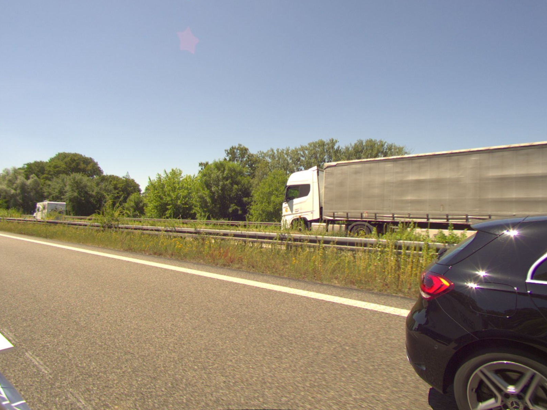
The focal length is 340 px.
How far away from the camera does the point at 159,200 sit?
55727 millimetres

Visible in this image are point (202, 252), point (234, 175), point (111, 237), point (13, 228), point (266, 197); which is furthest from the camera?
point (234, 175)

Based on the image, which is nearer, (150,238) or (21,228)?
(150,238)

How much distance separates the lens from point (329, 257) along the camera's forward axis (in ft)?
28.2

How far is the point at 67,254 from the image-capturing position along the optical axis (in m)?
11.3

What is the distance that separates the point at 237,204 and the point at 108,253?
36.4 metres

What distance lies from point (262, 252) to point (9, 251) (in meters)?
9.63

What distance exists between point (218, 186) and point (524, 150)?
1517 inches

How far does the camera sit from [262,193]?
4139cm

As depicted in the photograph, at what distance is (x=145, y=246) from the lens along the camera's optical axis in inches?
464

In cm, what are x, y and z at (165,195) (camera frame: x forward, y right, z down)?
(5472, -1750, -146)

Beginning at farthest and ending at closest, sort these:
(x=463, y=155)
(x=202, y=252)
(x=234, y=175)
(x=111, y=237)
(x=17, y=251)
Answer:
(x=234, y=175), (x=111, y=237), (x=463, y=155), (x=17, y=251), (x=202, y=252)

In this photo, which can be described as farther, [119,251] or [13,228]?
[13,228]

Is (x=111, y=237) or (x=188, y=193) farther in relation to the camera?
(x=188, y=193)

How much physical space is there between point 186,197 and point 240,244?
4490cm

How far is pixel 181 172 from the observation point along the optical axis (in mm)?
56884

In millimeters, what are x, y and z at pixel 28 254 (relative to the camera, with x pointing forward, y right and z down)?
(11248, -8294, 1632)

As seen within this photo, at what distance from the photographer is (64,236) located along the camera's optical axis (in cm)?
1652

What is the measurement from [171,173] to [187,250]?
50439mm

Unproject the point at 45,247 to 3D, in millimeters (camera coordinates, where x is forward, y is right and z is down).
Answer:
(13156, -9004, 1641)

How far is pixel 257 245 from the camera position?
31.6ft

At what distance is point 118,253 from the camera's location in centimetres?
1130

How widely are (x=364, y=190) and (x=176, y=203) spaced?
1558 inches
